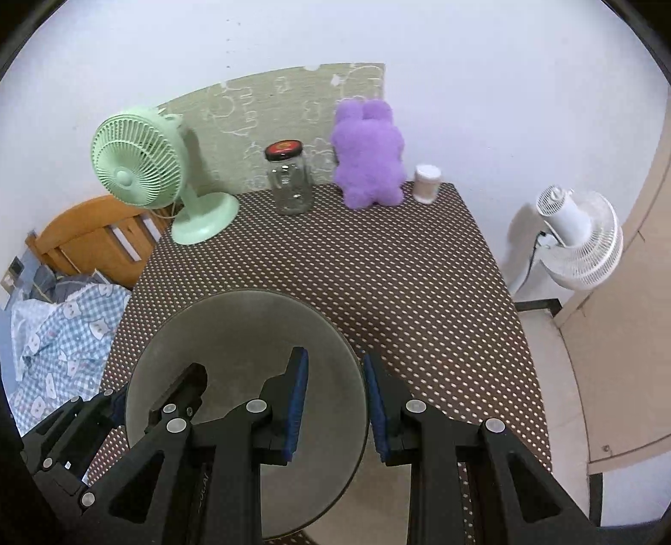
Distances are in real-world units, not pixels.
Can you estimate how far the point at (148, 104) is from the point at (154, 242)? 44.2 cm
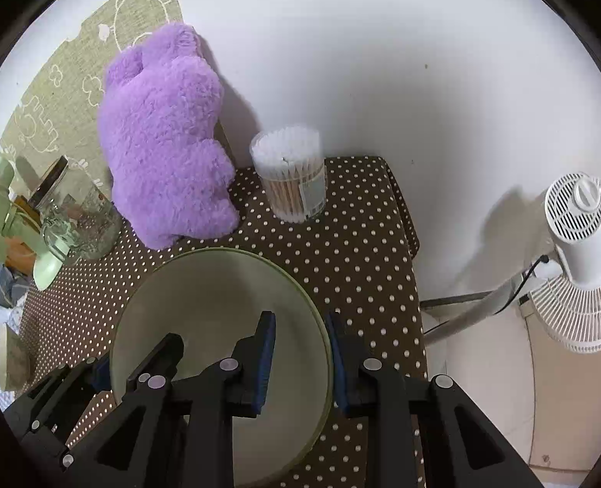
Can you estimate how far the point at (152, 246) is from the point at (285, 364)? 19.1 cm
